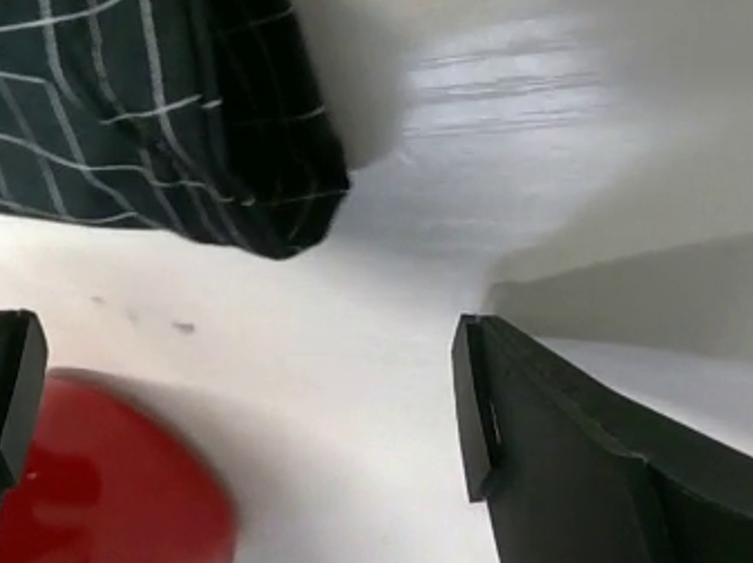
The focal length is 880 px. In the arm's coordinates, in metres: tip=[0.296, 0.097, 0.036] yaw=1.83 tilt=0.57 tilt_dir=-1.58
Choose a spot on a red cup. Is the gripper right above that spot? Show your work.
Red cup: at (112, 539)
Going straight down, the gripper lands at: (310, 255)
Offset right in the image ≈ -0.034 m
Offset up in the image ≈ -0.086 m
Image right, in the arm's axes = (cos(yaw), sin(yaw)) = (cos(1.83), sin(1.83)) = (-0.256, 0.967)
Image up, in the arm's axes = (-sin(yaw), cos(yaw)) = (-0.967, -0.256)
Move = offset right * image right + offset up * image up = -0.034 * (-0.256, 0.967) + (-0.086) * (-0.967, -0.256) = (0.092, -0.011) m
Target = tip + move = (0.296, 0.097) + (0.092, -0.011) = (0.388, 0.086) m
Length of the move = sqrt(0.092^2 + (-0.011)^2) = 0.093 m
Lined up (within 0.02 m)? 0.093 >= 0.02, so no
